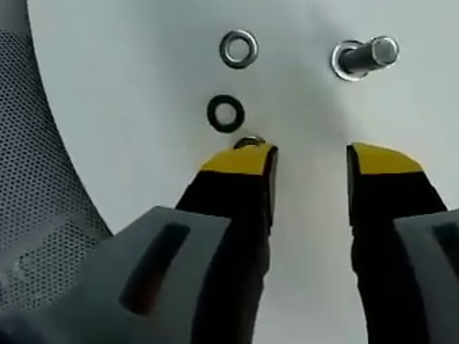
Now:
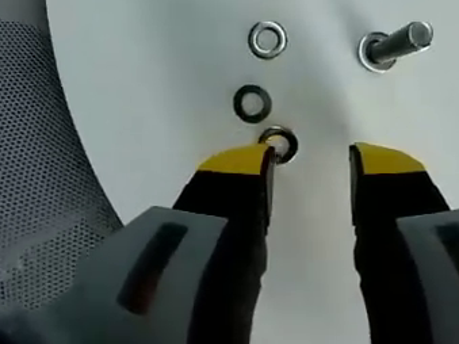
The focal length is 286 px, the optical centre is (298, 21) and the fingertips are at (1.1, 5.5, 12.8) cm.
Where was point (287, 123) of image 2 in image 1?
[261, 133]
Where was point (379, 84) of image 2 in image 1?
[355, 92]
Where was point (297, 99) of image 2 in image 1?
[270, 108]
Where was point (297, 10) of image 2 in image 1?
[269, 17]
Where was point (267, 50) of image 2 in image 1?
[238, 60]
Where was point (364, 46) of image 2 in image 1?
[337, 55]
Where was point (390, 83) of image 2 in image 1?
[366, 90]
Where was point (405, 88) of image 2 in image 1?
[382, 94]
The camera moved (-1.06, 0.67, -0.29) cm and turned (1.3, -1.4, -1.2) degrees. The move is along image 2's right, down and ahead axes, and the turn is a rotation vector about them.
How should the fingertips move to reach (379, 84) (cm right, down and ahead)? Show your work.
In image 1: (355, 92)
Lens distortion: too large to triangulate
Depth ≈ 13.5 cm
Right of the camera ≈ 4.0 cm
Down from the camera ≈ 3.1 cm
From the fingertips = (right, down, depth) − fingertips = (4.0, 3.1, 13.5) − (1.1, 5.5, 12.8) = (2.9, -2.4, 0.7) cm
Is that point where the fingertips would close? no
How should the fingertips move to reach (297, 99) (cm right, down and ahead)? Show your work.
In image 1: (270, 108)
Lens distortion: small
Without the rotation = (270, 108) rotated by (-1.3, 1.4, 1.2) degrees = (275, 114)
Shift in x = 275 − 297 = -22 px
Pixels from centre = 275 − 298 = -23 px
Depth = (focal length × move right − pixels from centre × move ahead) ÷ shift = (286 × (-1.06) − (-23) × (-0.29)) ÷ (-22) = (-303.16 − 6.67) ÷ (-22) = -309.83 ÷ (-22) = 14.1 cm
Right of the camera ≈ -0.1 cm
Down from the camera ≈ 4.0 cm
From the fingertips = (right, down, depth) − fingertips = (-0.1, 4.0, 14.1) − (1.1, 5.5, 12.8) = (-1.2, -1.5, 1.3) cm
Is that point where the fingertips would close? maybe
